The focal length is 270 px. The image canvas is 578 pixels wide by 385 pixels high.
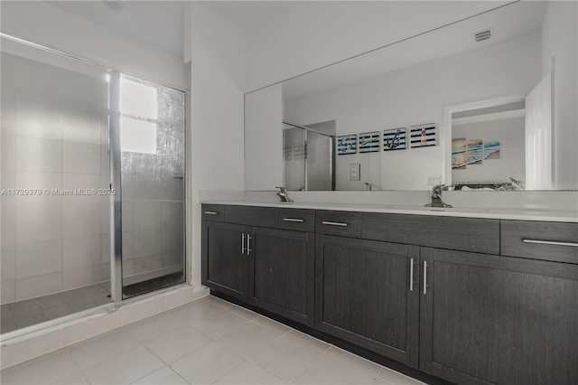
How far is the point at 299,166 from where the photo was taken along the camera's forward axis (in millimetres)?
2557

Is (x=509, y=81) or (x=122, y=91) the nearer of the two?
(x=509, y=81)

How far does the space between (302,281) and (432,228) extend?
880mm

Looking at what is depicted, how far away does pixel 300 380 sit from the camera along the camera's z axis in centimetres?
141

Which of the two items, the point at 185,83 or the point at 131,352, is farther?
the point at 185,83

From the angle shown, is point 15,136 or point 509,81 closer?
point 509,81

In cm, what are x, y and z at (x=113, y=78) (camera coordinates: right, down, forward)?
(-145, -95, 221)

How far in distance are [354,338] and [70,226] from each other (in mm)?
2841

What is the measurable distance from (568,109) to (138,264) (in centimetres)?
322

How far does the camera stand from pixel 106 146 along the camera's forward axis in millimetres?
2869

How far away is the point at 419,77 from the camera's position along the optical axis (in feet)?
6.23

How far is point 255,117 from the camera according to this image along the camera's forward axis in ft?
9.56

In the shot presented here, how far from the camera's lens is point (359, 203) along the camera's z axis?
2.12 meters

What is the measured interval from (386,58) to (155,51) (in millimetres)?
2598

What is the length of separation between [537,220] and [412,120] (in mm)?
1055

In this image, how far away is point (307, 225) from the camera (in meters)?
1.78

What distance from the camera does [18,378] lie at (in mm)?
1427

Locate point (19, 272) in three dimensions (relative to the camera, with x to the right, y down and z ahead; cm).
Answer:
(-237, 70, 235)

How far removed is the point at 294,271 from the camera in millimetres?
1836

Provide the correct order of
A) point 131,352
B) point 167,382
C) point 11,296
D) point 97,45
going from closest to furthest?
point 167,382 < point 131,352 < point 11,296 < point 97,45

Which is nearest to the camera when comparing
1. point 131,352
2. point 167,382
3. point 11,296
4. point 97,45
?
point 167,382

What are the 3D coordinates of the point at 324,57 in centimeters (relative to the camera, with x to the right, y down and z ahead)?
(32, -119, 237)

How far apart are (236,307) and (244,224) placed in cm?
75
